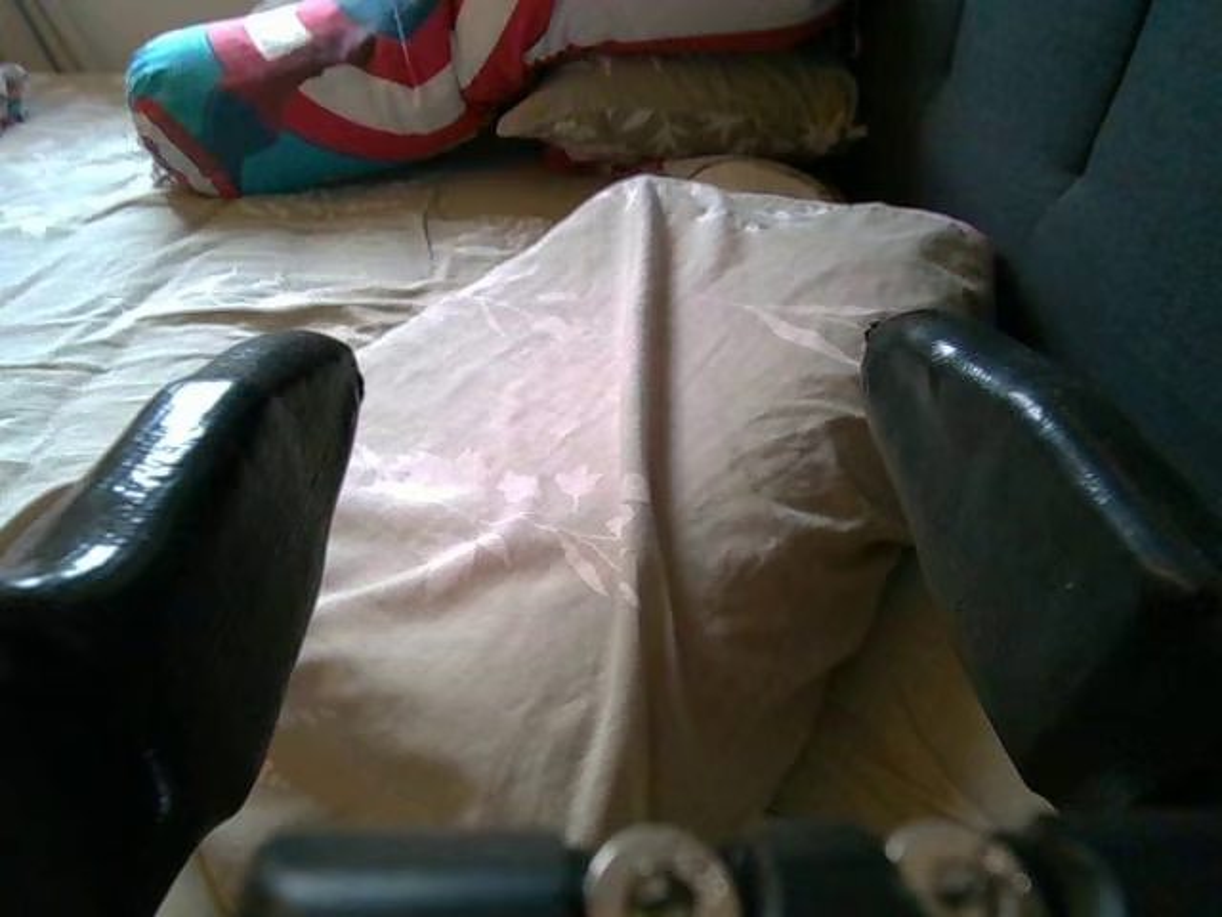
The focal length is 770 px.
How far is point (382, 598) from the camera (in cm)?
32.1
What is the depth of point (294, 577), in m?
0.080
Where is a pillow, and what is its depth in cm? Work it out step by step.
Position in the image: (787, 106)
Opposite edges: (508, 112), (855, 105)
Size in pixels = sqrt((855 - 508)^2 + (112 - 105)^2) = 347 px
Actual size ≈ 39.7 cm
Depth = focal length * actual size / size in pixels = 770 * 39.7 / 347 = 88.1 cm
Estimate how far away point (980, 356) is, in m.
0.077
